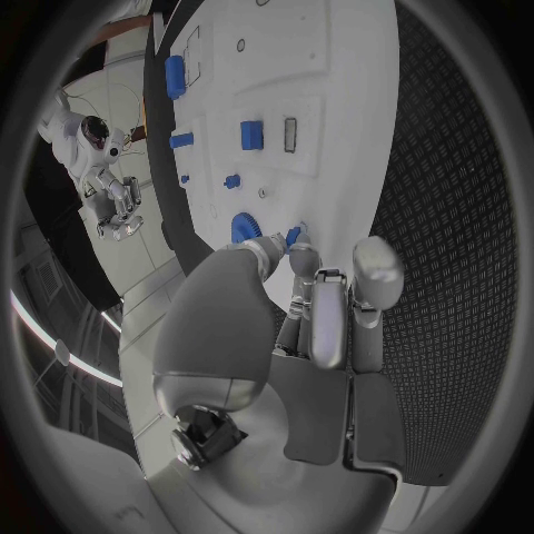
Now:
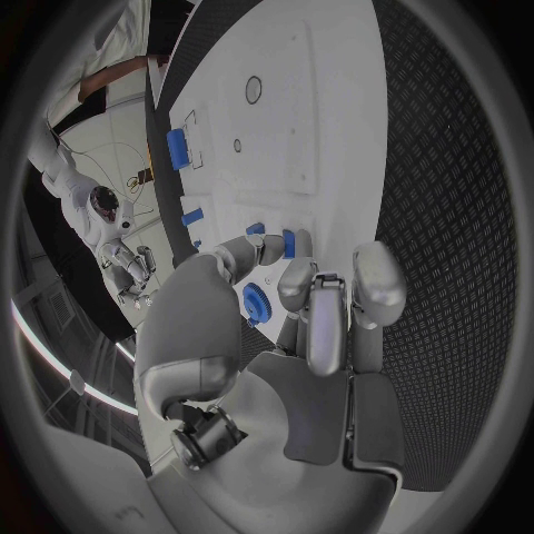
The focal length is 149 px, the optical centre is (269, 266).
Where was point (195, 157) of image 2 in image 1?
[192, 72]
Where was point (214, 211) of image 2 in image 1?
[206, 133]
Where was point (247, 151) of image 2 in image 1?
[251, 47]
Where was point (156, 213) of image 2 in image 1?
[147, 175]
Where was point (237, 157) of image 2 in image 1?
[239, 58]
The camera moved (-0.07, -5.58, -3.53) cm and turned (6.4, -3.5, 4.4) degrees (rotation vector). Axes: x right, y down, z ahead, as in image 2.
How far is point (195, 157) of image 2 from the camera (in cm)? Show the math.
Match in image 1: (192, 72)
Lens distortion: too large to triangulate
Estimated depth ≈ 18.1 cm
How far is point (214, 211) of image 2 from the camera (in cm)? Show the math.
Match in image 1: (206, 133)
Lens distortion: too large to triangulate
Estimated depth ≈ 23.0 cm
